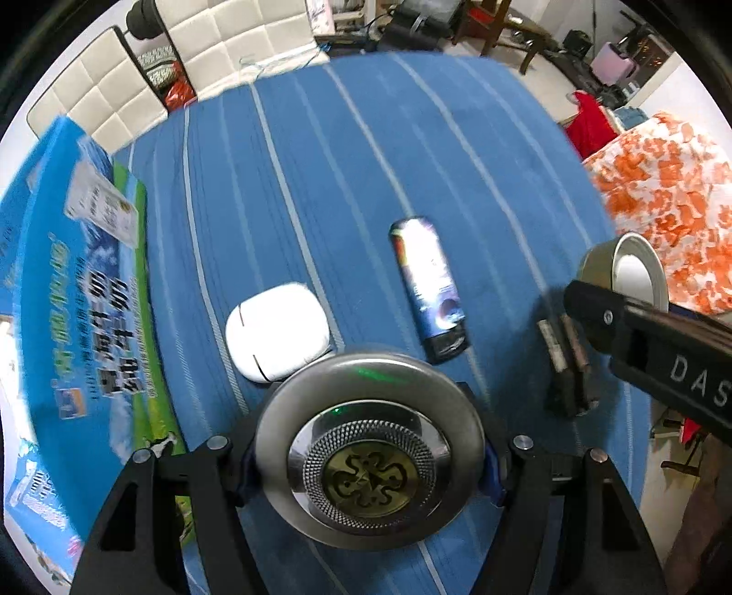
- Give me the width of the dark blue printed bar at <430, 289>, please.
[A] 0.4 in
[B] 0.7 in
[C] 1.2 in
- C
- Tell me the distance between the white rounded case at <277, 332> and the steel lid at <368, 451>.
[A] 1.6 in
[B] 3.3 in
[C] 2.3 in
[D] 4.8 in
- B
- longest dimension the dark blue printed bar at <430, 289>
[A] 3.6 in
[B] 5.1 in
- A
- Which is the closer of the two, the dark blue printed bar at <430, 289> or the white rounded case at <277, 332>?
[A] the white rounded case
[B] the dark blue printed bar
- A
- depth from camera for the steel lid at <368, 451>
[A] 3.0 in
[B] 4.6 in
- A
